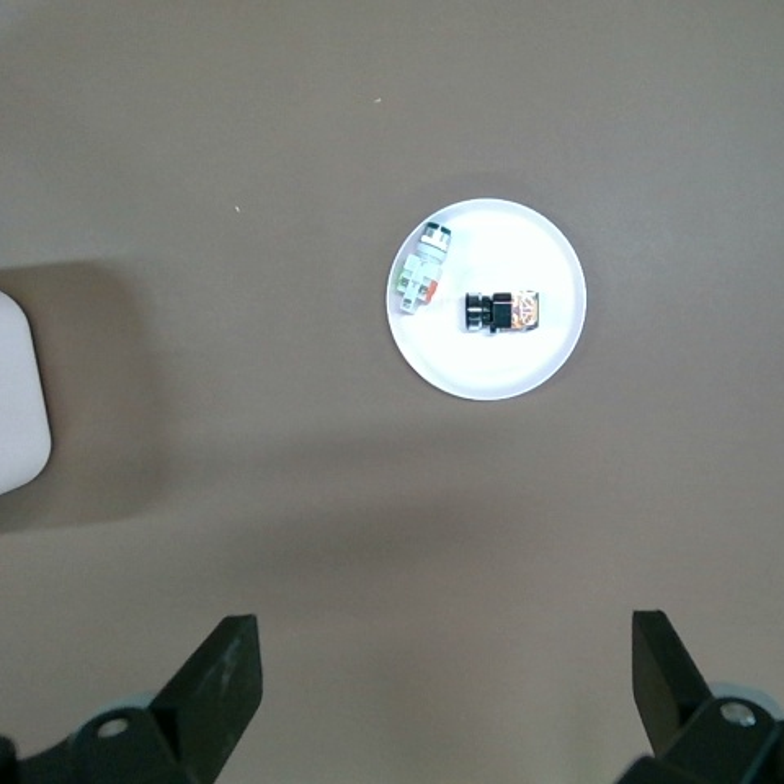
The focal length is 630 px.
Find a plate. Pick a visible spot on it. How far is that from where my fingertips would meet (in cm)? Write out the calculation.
Where the fingertips would meet: pixel (445, 624), depth ≈ 16.4 cm
Plate: pixel (507, 249), depth ≈ 59.3 cm
Ahead = object depth - fingertip depth = 59.3 - 16.4 = 42.9 cm
Right of the fingertips ≈ 2.9 cm
Down from the fingertips ≈ -19.6 cm
Straight-line distance = √(ahead² + right² + down²) = √(42.9² + 2.9² + (-19.6)²) = 47.3 cm
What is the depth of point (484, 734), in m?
0.65
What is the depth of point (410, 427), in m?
0.61
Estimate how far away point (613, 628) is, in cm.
63.0
